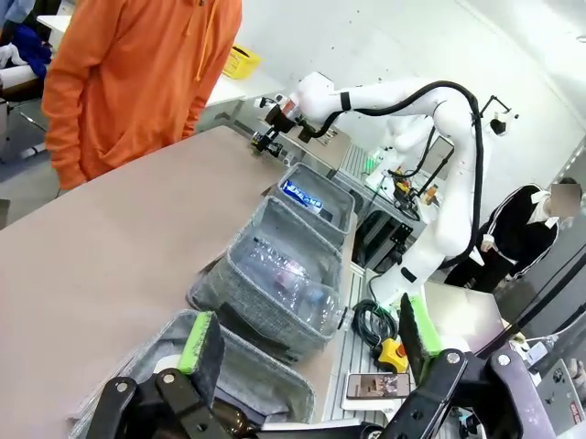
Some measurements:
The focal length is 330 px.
Operator: depth from camera for point column 19, row 349
Report lengths in metres. Return JSON.
Robot: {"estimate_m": 0.291}
Operator: Depth reading at point column 36, row 372 (metres)? Return JSON.
Robot: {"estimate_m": 0.286}
Operator: Give me the depth of point column 249, row 71. Report lengths in metres. Return JSON.
Robot: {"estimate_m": 2.111}
Operator: Give me the depth of point column 545, row 128. Report lengths in metres. Return JSON.
Robot: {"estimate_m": 2.618}
Operator: Given point column 320, row 177 and point column 345, row 393, return the one farther from the camera. Return JSON.
Robot: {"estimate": "point column 320, row 177"}
